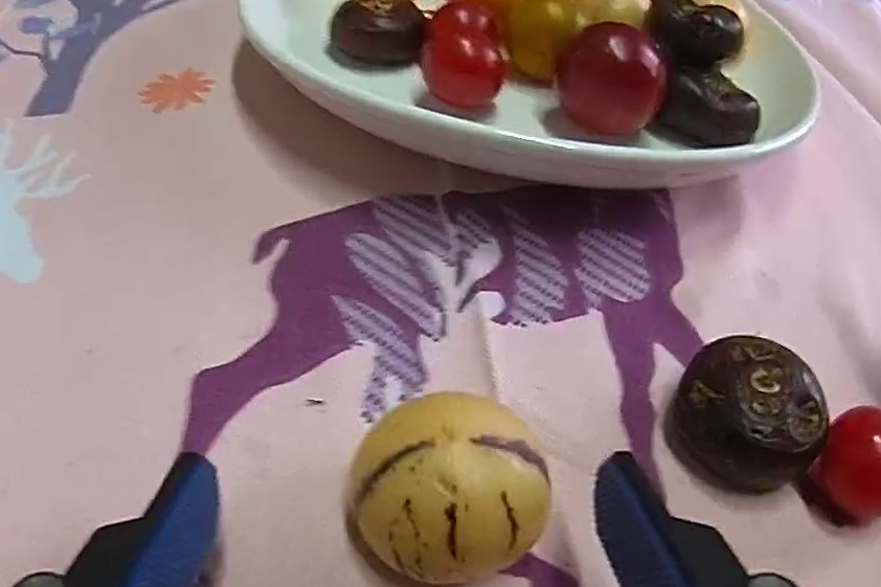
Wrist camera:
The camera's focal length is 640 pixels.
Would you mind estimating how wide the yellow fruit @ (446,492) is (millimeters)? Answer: That'd be about 38 millimeters.
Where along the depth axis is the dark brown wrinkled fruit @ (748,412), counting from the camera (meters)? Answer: Roughly 0.137 meters.
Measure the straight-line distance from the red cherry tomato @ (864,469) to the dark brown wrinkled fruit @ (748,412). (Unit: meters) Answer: The distance is about 0.037 meters.
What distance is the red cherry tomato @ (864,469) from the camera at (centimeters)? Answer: Depth: 12.5 centimeters.
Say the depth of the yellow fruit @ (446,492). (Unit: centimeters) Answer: 11.3 centimeters or so.
